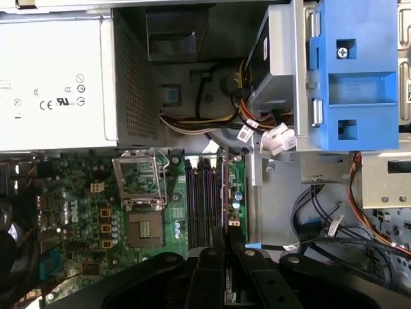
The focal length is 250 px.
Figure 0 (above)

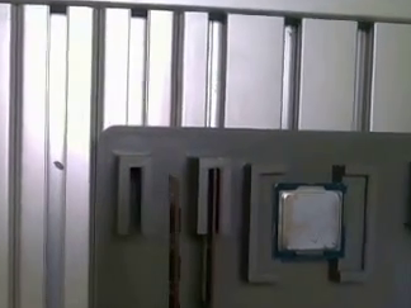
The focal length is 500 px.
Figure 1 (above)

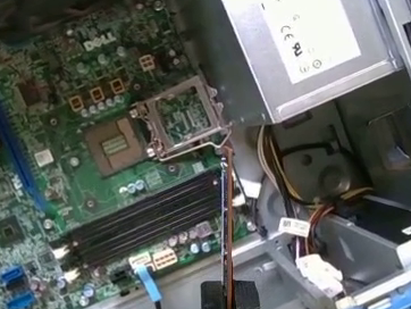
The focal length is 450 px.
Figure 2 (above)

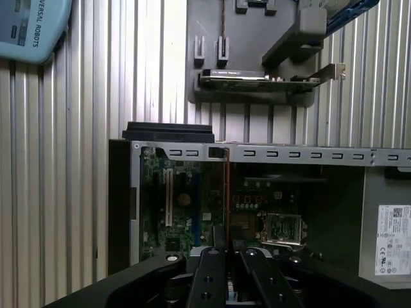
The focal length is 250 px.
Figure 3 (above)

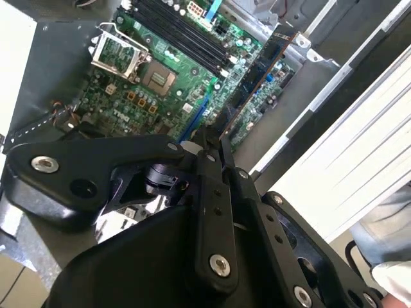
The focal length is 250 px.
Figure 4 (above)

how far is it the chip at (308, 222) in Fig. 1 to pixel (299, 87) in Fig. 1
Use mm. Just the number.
69

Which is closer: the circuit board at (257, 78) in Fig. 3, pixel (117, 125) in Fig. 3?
circuit board at (257, 78) in Fig. 3

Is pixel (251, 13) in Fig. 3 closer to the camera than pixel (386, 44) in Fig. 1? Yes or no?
No.

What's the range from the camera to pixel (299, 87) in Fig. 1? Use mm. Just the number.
269

